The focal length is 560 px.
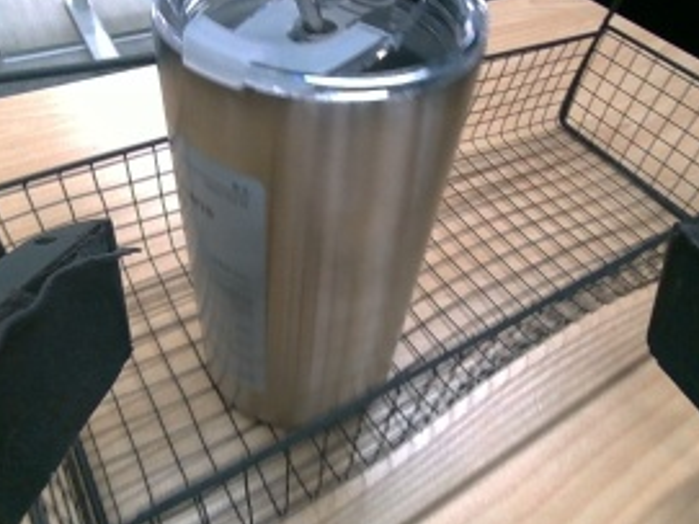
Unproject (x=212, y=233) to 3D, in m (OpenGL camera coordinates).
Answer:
(-0.040, 0.008, -0.164)

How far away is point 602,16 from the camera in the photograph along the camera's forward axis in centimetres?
53.4

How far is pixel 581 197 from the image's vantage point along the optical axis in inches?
14.10

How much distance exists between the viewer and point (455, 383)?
0.259m

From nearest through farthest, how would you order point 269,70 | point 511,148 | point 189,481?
1. point 269,70
2. point 189,481
3. point 511,148

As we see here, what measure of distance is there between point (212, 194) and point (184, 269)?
0.148m

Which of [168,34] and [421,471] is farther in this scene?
[421,471]

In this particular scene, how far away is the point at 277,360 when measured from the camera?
0.198 m

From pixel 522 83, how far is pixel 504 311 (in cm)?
22.6

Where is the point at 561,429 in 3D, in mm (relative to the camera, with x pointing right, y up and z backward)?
(95, -75, -251)

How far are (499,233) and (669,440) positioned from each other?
13.6 cm

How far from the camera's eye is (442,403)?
25.3 cm

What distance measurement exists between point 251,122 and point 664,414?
0.238 metres

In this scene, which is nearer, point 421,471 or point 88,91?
point 421,471

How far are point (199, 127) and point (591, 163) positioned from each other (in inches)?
12.65

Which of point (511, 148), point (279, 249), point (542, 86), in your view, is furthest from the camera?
point (542, 86)

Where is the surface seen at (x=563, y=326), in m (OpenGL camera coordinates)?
(0.111, -0.033, -0.289)

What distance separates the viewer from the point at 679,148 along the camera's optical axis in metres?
0.405

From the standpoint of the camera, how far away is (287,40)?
141mm

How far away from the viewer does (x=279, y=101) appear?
4.85 inches

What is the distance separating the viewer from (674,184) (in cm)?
37.2

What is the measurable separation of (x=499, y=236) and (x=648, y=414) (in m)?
0.121
